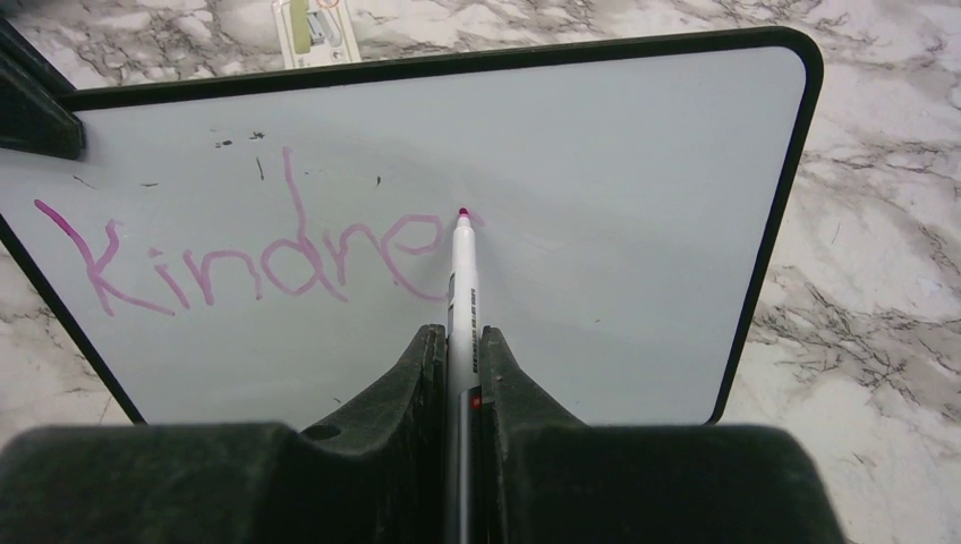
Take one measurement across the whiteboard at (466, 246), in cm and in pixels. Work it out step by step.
Physical size: about 29.8 cm
Opposite edges: (33, 281), (777, 222)
Apparent size = sqrt((777 - 33)^2 + (281 - 222)^2) = 746 px
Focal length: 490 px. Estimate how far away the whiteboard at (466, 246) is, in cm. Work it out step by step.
Depth = focal length * physical size / apparent size = 490 * 29.8 / 746 = 19.6 cm
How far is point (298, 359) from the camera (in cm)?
22.3
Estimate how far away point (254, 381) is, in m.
0.228
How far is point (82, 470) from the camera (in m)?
0.034
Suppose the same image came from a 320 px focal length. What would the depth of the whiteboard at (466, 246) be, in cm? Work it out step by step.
Depth = focal length * physical size / apparent size = 320 * 29.8 / 746 = 12.8 cm
